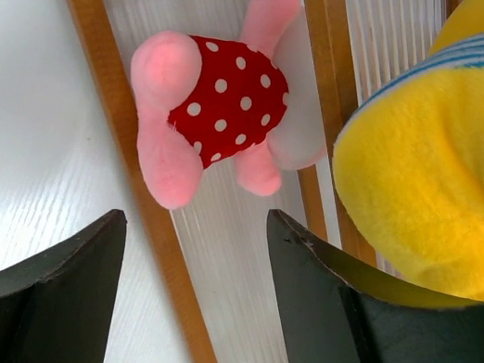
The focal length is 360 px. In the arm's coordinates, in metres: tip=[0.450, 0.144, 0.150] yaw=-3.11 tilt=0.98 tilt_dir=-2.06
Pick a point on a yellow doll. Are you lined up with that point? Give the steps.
Yellow doll: at (418, 157)
Spot straight below the gripper: (88, 185)
Error right in the image ≈ 0.032 m
Error up in the image ≈ 0.026 m
Image right, in the arm's axes = (cos(yaw), sin(yaw)) = (cos(-3.11), sin(-3.11)) = (-1.000, -0.032)
Image up, in the arm's axes = (-sin(yaw), cos(yaw)) = (0.032, -1.000)
Move = error right × image right + error up × image up = 0.032 × (-1.000, -0.032) + 0.026 × (0.032, -1.000) = (-0.031, -0.027) m
New position = tip + move = (0.450, 0.144) + (-0.031, -0.027) = (0.419, 0.117) m
Length of the move = √((-0.031)² + (-0.027)²) = 0.041 m
Lined up (within 0.02 m)? 0.041 ≥ 0.02, so no
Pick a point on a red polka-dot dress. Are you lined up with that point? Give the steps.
Red polka-dot dress: at (236, 103)
Spot straight below the gripper: (88, 185)
Error right in the image ≈ 0.058 m
Error up in the image ≈ 0.053 m
Image right, in the arm's axes = (cos(yaw), sin(yaw)) = (cos(-3.11), sin(-3.11)) = (-1.000, -0.032)
Image up, in the arm's axes = (-sin(yaw), cos(yaw)) = (0.032, -1.000)
Move = error right × image right + error up × image up = 0.058 × (-1.000, -0.032) + 0.053 × (0.032, -1.000) = (-0.056, -0.055) m
New position = tip + move = (0.450, 0.144) + (-0.056, -0.055) = (0.394, 0.089) m
Length of the move = √((-0.056)² + (-0.055)²) = 0.078 m
Lined up (within 0.02 m)? 0.078 ≥ 0.02, so no
